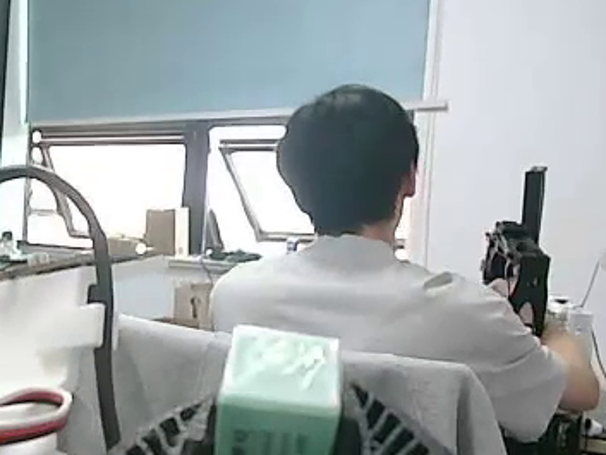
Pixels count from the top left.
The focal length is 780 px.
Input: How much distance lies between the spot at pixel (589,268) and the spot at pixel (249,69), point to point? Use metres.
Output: Roughly 1.22 m.
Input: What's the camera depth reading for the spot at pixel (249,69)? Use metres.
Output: Close to 2.50 m.
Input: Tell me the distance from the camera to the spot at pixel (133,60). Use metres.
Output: It's 2.76 m away.
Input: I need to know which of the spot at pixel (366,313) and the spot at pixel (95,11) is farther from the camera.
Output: The spot at pixel (95,11) is deeper.
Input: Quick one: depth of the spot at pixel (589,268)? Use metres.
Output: Its depth is about 1.89 m.
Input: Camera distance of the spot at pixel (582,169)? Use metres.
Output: About 1.91 m from the camera.
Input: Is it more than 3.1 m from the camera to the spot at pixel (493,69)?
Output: No.
